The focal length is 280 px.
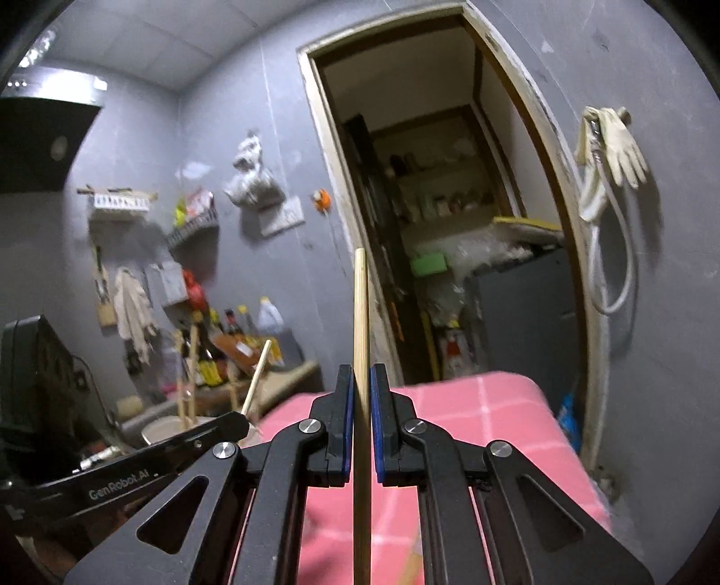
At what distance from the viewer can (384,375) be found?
4.37 inches

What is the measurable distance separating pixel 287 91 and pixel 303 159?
343 mm

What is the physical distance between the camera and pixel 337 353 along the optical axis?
90.1 cm

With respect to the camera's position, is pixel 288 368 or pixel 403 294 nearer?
pixel 288 368

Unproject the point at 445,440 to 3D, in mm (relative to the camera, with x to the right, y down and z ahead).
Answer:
(26, 41, 71)

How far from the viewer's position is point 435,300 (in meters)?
2.008

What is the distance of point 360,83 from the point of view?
1373 mm

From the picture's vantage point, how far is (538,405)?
305mm

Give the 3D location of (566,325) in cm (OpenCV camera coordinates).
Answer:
(91.9, 10.9, 96.1)

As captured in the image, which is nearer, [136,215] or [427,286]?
[136,215]

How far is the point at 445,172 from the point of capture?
6.137 ft

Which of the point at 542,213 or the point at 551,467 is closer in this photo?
the point at 551,467

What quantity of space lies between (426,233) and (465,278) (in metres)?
0.817

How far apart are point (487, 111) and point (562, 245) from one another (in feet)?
3.770

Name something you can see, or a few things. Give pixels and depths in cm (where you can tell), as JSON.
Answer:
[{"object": "pale glove", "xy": [618, 143]}, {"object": "open doorway", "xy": [450, 225], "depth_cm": 194.0}]

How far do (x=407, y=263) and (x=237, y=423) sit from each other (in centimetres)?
159.5

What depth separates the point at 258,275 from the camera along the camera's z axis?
955 mm

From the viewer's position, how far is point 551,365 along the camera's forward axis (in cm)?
99.8
